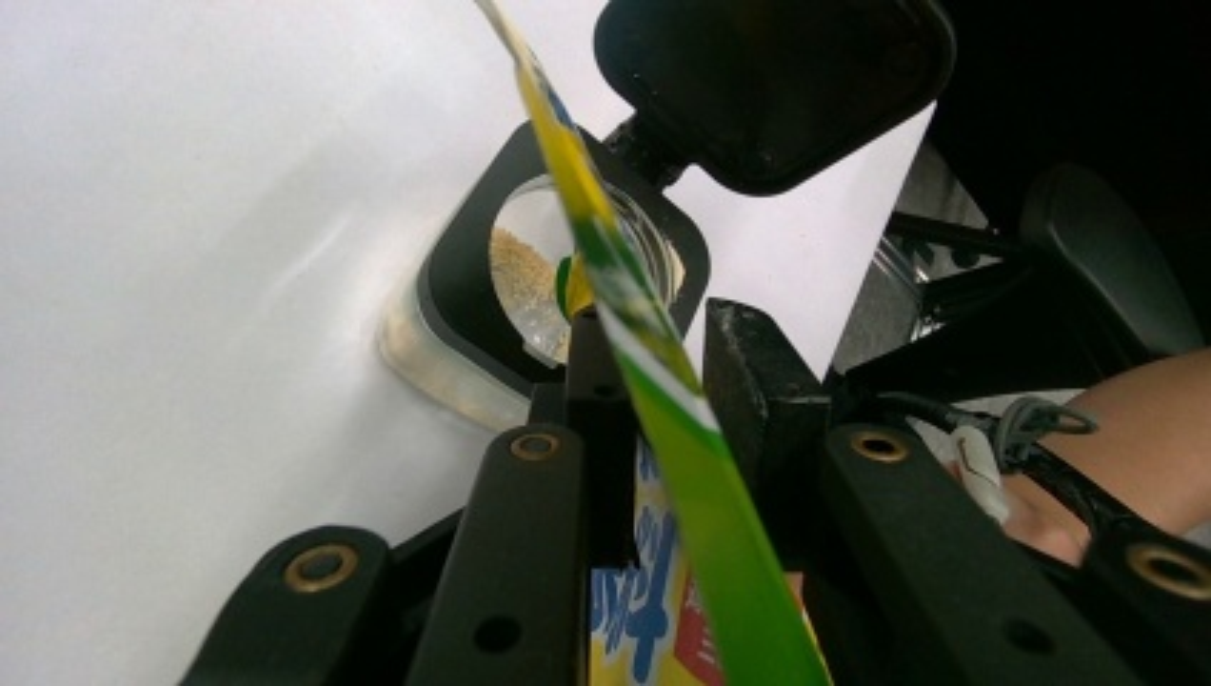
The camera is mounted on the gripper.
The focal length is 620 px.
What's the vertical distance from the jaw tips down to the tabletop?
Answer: The tips are 137 millimetres up.
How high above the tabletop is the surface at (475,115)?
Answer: It's 0 millimetres up.
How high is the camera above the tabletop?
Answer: The camera is at 229 millimetres.
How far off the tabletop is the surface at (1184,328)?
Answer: It's 75 millimetres up.
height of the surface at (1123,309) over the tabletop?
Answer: It's 72 millimetres up.
